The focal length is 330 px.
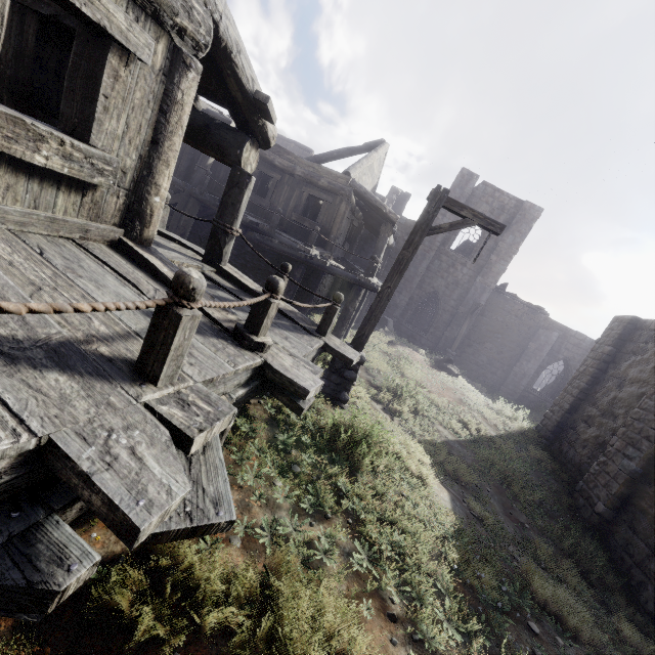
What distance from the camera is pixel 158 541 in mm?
1753

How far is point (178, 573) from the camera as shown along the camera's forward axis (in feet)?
8.00

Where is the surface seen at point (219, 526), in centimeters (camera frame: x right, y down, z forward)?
(-63, 116, 191)

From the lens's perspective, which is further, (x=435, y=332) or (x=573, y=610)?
(x=435, y=332)

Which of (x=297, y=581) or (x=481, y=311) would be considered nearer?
(x=297, y=581)

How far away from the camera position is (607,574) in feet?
24.5

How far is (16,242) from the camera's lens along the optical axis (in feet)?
8.98

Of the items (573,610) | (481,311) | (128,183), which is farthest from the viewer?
(481,311)

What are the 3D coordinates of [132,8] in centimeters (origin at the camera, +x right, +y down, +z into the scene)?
(-174, -284, 292)

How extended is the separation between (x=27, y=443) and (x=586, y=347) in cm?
2825

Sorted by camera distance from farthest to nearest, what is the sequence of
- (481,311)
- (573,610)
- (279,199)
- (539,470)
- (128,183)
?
(481,311) → (279,199) → (539,470) → (573,610) → (128,183)

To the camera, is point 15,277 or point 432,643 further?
point 432,643

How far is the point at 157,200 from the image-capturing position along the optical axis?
395 centimetres

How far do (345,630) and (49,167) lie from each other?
4.54 metres

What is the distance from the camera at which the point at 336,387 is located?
679 cm

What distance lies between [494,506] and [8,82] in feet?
36.8

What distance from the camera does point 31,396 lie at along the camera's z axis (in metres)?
1.52

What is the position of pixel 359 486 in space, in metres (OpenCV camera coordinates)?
(0.43, 2.14, 4.41)

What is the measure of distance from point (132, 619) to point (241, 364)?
6.14 feet

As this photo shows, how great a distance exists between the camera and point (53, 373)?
170 centimetres

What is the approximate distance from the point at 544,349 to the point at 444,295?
25.1 feet

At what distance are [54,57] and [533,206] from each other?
2488 centimetres

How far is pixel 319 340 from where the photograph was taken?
548 centimetres
